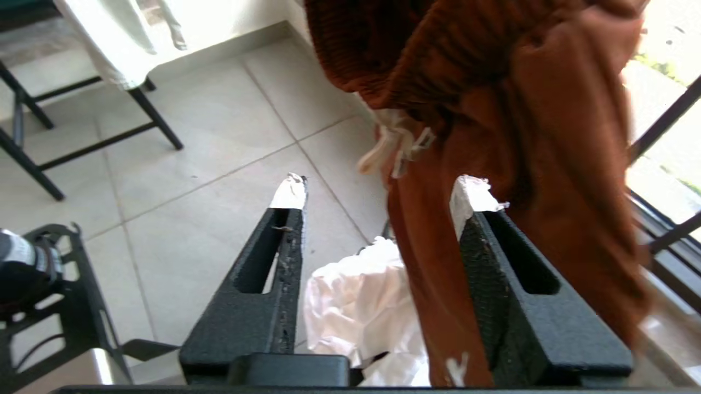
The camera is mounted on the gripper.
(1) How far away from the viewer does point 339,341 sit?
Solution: Estimated at 567 mm.
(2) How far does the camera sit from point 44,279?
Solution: Estimated at 475 mm.
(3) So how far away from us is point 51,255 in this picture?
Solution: About 508 mm from the camera.
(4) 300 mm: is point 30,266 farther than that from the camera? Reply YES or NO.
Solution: YES.
